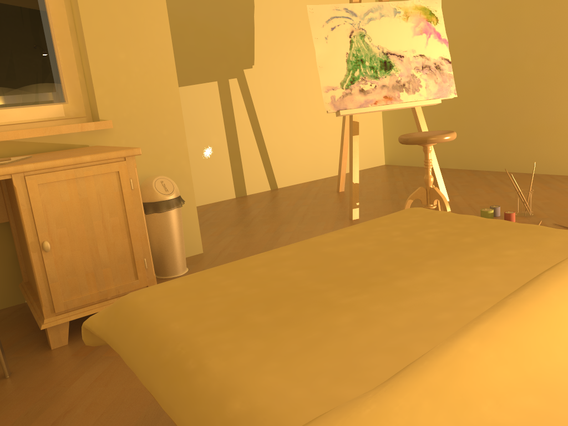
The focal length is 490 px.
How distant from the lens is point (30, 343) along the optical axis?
6.50ft

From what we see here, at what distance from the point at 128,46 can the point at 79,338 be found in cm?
151

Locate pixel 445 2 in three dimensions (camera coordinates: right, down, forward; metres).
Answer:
(1.52, -1.99, 4.64)

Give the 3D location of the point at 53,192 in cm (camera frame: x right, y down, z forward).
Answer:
(-86, -8, 184)

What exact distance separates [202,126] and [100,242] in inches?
102

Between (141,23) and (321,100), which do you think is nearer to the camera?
(141,23)

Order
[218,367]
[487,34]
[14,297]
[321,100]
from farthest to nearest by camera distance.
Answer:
[321,100] → [487,34] → [14,297] → [218,367]

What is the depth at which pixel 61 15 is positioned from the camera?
2.50m

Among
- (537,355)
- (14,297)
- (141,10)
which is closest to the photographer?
(537,355)

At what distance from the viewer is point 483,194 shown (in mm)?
3712

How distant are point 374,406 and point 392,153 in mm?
5208

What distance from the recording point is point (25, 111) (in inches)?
97.0

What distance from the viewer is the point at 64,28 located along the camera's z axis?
2516 millimetres

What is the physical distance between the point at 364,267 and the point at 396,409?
2.05 feet

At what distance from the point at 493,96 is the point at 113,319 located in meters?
4.22

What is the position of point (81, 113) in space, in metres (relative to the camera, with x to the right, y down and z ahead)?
(-1.08, -0.53, 2.61)

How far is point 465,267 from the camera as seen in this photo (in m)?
1.14

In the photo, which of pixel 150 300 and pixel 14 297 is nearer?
pixel 150 300

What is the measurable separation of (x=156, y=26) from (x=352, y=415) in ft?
8.33

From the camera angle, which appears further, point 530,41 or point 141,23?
point 530,41

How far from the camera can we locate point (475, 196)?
367 centimetres

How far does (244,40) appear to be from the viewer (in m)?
4.51

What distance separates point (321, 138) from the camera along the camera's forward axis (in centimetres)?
515
